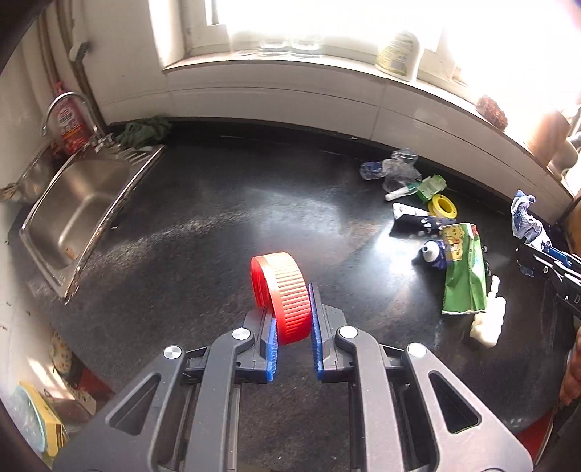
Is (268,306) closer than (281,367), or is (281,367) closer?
(268,306)

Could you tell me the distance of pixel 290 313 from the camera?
3.68 inches

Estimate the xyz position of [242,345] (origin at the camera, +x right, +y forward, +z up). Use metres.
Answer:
(-0.018, 0.073, -0.040)

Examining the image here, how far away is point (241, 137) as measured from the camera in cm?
43.7

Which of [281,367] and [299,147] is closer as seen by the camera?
[281,367]

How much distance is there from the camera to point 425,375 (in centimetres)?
5.2

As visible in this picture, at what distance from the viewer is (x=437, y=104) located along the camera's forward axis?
0.273m

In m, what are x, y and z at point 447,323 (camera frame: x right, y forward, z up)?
(0.220, 0.239, -0.124)

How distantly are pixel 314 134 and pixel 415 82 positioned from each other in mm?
225

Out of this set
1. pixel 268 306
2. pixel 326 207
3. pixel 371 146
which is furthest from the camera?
pixel 371 146

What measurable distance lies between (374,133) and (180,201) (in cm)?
36.9

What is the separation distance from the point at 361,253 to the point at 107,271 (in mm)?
392

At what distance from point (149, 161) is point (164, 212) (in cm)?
16.7

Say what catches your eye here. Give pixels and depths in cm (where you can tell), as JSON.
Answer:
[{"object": "black counter", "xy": [203, 232], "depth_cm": 30.7}, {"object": "sink", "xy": [78, 214]}]

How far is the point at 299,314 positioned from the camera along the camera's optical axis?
0.095 m

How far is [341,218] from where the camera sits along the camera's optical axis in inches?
12.92

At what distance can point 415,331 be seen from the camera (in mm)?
237

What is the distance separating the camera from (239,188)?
13.99 inches
